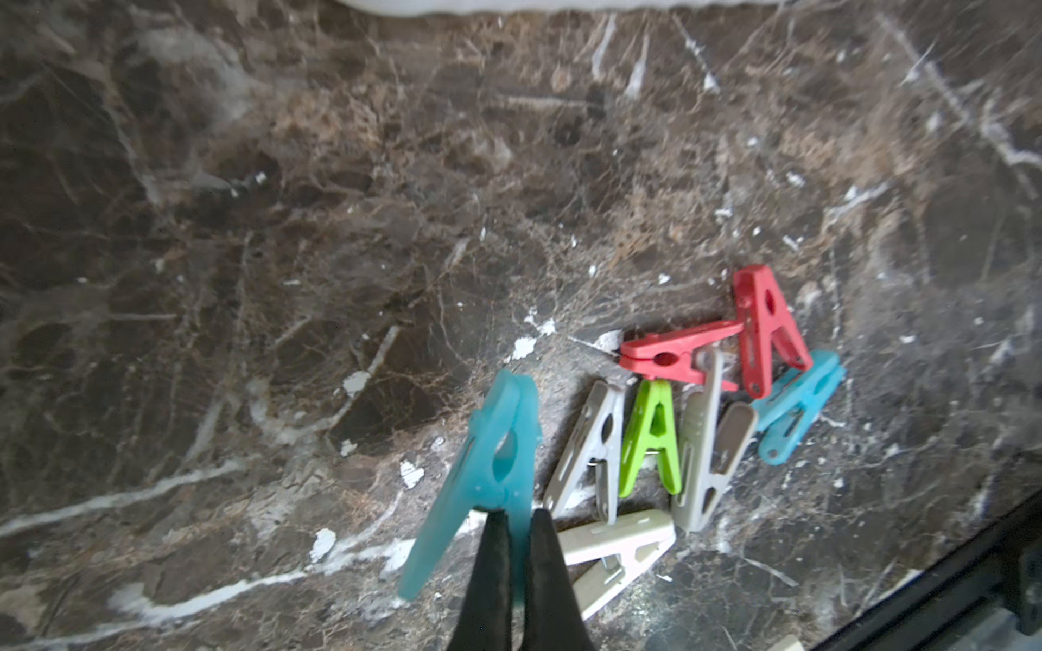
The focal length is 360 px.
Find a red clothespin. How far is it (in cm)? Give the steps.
Position in the image: (660, 356)
Edges: (678, 331), (688, 382)
Apparent span = sqrt((688 - 678)^2 + (382 - 331)^2) = 52 px
Physical span ≈ 2.1 cm
Depth = focal length * physical span / apparent span = 360 * 2.1 / 52 = 14.5 cm
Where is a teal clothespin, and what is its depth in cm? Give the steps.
Position in the image: (801, 391)
Edges: (758, 447), (825, 351)
Apparent span = sqrt((825 - 758)^2 + (447 - 351)^2) = 117 px
Physical span ≈ 5.3 cm
Depth = focal length * physical span / apparent span = 360 * 5.3 / 117 = 16.3 cm
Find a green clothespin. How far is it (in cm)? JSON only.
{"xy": [649, 428], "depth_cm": 15.3}
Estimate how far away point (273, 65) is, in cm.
11.5
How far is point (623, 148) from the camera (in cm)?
14.7
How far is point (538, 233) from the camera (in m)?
0.142
